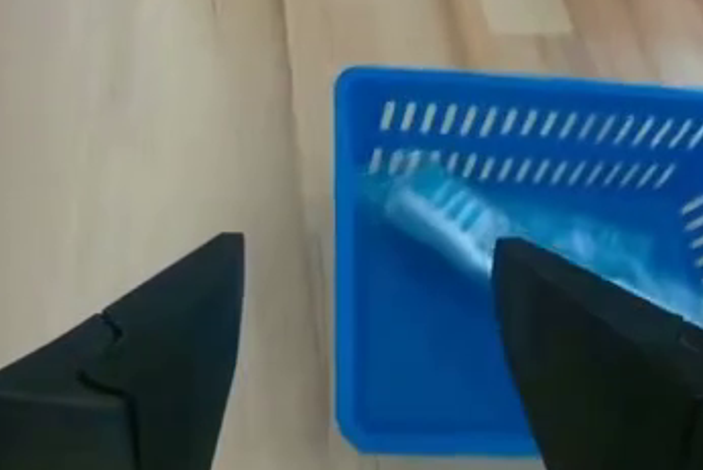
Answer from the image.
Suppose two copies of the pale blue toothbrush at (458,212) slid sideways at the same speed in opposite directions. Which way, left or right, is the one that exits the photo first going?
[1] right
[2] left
[1] right
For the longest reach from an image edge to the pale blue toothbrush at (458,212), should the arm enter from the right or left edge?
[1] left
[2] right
[1] left
